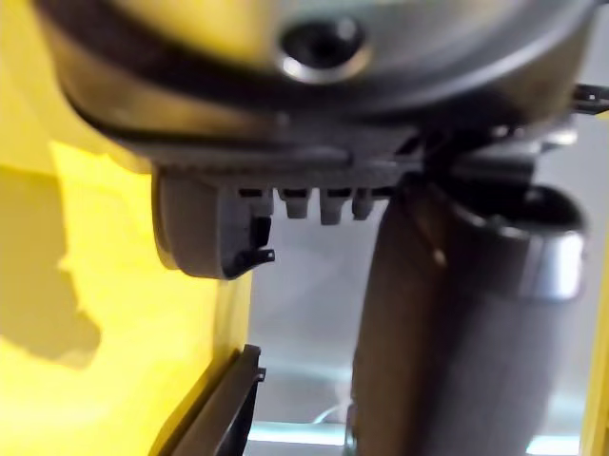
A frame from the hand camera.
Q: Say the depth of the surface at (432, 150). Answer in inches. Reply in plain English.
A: From the viewpoint of this photo, the surface at (432, 150) is 2.2 in away.
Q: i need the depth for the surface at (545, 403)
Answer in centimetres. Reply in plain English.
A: The camera is separated from the surface at (545, 403) by 5.1 cm.
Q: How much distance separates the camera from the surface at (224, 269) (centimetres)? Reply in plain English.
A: In this image, the depth of the surface at (224, 269) is roughly 20.2 cm.
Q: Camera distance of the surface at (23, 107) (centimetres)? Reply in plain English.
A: The surface at (23, 107) has a depth from the camera of 10.2 cm.
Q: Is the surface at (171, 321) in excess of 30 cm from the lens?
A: No.
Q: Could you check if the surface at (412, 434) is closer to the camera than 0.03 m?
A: No.
